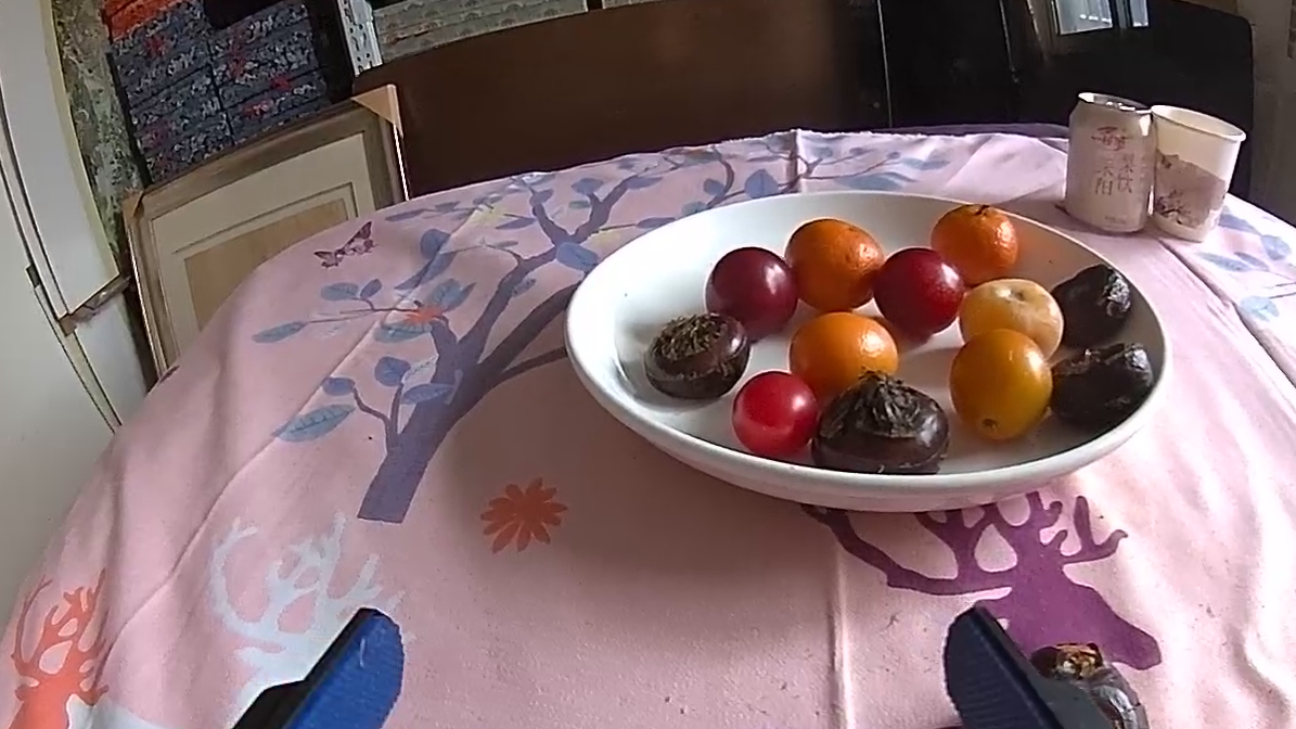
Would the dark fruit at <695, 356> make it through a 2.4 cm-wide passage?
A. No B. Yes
A
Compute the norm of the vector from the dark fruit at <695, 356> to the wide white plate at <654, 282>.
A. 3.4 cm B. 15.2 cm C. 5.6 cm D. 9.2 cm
D
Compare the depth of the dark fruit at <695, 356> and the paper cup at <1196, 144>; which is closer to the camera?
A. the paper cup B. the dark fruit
B
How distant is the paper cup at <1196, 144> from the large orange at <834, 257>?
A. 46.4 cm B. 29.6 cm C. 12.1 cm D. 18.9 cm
B
